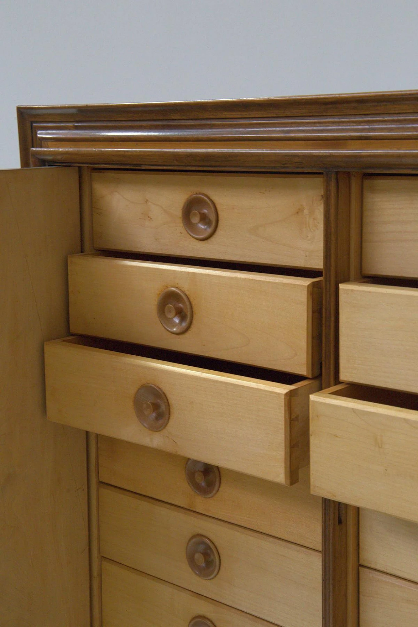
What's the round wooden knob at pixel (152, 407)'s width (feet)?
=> 0.2
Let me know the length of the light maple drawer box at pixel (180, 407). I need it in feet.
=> 1.2
